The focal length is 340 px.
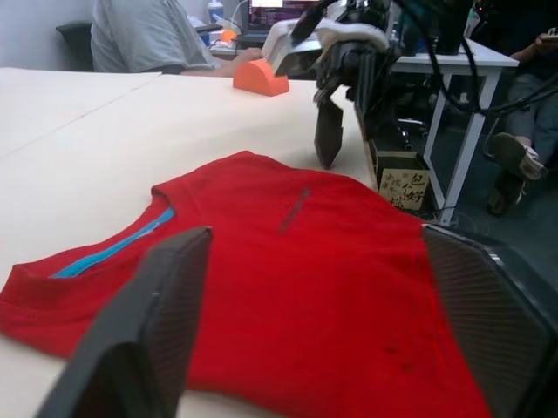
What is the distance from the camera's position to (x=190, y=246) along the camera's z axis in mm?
83

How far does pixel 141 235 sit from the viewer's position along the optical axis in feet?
0.803

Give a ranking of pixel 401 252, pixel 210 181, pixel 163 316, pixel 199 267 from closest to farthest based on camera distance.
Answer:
pixel 163 316 → pixel 199 267 → pixel 401 252 → pixel 210 181

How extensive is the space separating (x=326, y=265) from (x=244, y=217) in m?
0.084

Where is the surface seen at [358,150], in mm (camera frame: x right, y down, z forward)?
(91, -67, 394)

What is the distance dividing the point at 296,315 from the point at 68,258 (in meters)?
0.155

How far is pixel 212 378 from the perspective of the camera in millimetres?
154

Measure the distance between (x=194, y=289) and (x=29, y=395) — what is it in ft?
0.429

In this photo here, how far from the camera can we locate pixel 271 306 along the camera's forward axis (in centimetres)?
19.6

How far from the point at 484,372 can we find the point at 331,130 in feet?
0.972

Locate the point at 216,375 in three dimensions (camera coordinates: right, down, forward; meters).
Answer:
(-0.028, 0.076, 0.155)

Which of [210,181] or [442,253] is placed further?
[210,181]

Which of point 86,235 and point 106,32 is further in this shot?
point 106,32

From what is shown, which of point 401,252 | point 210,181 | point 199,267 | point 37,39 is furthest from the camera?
point 37,39

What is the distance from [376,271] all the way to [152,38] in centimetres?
93.9

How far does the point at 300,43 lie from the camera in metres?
0.312

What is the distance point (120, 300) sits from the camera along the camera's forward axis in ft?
0.206

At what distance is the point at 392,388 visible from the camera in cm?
14.5

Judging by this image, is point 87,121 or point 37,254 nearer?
point 37,254

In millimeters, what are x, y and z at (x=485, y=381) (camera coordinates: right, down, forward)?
(44, 37, 72)

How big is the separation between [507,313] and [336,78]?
288mm

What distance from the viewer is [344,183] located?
0.966ft

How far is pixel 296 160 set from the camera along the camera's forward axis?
1.221 feet
